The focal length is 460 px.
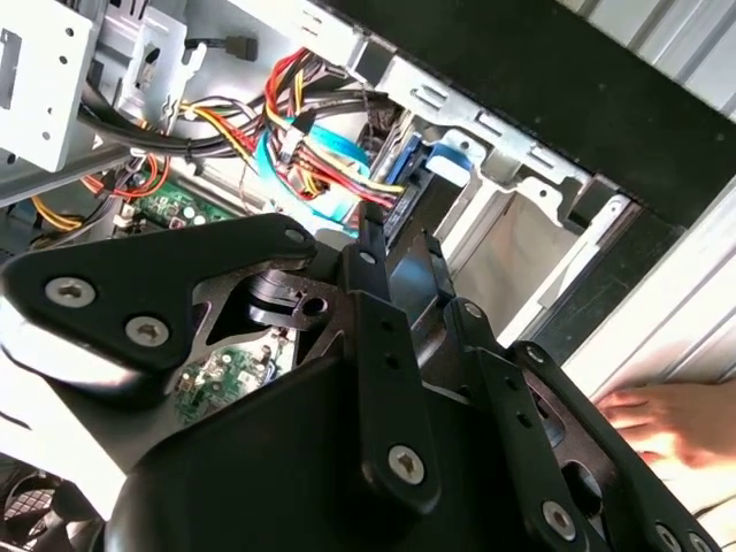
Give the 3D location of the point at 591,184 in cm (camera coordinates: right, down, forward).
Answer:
(8.0, -3.2, 16.2)

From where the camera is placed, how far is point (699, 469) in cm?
35.0

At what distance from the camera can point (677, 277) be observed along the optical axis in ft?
1.158

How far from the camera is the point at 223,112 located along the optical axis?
0.988ft

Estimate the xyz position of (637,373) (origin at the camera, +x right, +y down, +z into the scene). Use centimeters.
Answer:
(23.5, 8.6, 39.1)

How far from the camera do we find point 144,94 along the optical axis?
0.262m

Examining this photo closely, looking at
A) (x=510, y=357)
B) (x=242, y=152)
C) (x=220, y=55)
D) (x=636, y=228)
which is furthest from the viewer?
(x=220, y=55)

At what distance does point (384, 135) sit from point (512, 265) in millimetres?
112

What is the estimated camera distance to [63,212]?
0.356 m

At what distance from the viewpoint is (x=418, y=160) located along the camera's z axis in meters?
0.178

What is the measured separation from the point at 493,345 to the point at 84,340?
0.092 metres

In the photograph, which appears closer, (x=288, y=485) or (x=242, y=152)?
(x=288, y=485)

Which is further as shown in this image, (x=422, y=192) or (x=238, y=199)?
(x=238, y=199)

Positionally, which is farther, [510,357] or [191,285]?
[510,357]

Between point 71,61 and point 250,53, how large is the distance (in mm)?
158

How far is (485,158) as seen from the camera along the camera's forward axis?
17.2 cm

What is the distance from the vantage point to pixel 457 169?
16.8 centimetres

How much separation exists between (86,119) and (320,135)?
0.116 metres

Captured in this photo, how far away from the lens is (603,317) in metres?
0.177

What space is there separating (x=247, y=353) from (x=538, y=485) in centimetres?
34.2

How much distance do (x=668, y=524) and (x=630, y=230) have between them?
0.109 meters

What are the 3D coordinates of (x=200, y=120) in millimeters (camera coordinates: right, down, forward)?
(-114, -106, 311)

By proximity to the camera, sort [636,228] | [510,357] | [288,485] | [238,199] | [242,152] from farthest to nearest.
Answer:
[238,199]
[242,152]
[636,228]
[510,357]
[288,485]
